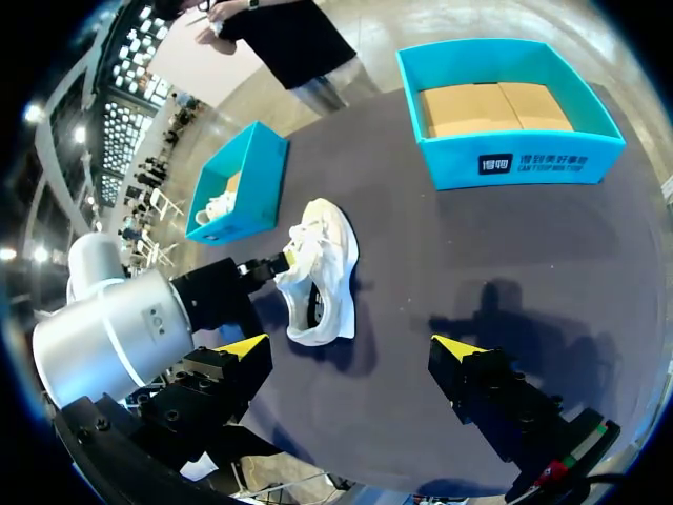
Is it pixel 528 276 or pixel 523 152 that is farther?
pixel 528 276

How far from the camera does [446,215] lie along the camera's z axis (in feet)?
1.167

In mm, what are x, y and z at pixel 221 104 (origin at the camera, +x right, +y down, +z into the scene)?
(-3444, -4091, 4046)

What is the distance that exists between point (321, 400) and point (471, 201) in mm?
497

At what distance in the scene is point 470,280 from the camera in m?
0.319

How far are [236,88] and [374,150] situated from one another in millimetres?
6004

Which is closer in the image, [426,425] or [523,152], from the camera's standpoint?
[523,152]

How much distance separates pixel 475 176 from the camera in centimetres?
30.2

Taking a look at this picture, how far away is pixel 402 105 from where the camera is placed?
44.0cm

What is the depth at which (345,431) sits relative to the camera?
366 mm

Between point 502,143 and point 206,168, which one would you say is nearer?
point 502,143

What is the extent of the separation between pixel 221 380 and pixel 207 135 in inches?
225.50

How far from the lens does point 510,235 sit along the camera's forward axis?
0.965 ft

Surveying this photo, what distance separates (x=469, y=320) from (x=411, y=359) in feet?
0.385

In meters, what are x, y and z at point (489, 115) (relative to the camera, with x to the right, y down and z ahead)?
(0.293, -0.305, 0.327)

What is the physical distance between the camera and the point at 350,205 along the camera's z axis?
0.457 m

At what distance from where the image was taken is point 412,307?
0.358 metres

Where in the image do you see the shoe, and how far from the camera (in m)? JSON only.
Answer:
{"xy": [324, 268], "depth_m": 0.359}
